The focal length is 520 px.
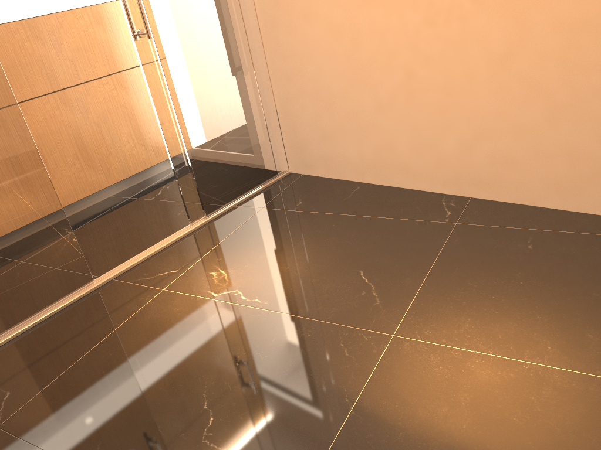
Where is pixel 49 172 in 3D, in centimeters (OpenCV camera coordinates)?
(-190, -40, 393)

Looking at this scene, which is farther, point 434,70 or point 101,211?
point 101,211

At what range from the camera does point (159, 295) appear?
281 cm

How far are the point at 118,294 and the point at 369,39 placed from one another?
208cm

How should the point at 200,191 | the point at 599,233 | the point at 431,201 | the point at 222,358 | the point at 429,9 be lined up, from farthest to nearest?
the point at 200,191 → the point at 431,201 → the point at 429,9 → the point at 599,233 → the point at 222,358

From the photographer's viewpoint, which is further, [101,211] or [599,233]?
[101,211]

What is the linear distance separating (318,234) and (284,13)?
150cm

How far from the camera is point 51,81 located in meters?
3.83

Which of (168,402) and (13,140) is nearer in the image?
(168,402)

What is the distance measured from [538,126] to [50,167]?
3.36m

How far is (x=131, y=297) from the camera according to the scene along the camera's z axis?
2844 mm

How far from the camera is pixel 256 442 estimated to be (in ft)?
5.95

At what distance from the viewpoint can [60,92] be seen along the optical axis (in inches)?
153

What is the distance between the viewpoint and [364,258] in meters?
2.76

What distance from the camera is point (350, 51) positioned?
10.6 feet

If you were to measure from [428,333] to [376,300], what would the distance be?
0.33 meters

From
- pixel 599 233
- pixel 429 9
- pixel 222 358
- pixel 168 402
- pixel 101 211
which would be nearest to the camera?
pixel 168 402

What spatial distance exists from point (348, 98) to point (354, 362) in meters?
1.93

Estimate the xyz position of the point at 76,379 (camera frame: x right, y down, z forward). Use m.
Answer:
(-0.99, 0.68, 2.30)

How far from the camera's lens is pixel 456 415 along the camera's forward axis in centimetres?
176

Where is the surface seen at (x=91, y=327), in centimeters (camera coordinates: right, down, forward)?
(-107, 52, 266)

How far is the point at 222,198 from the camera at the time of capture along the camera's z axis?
3.62 meters

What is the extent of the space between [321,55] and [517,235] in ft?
5.53
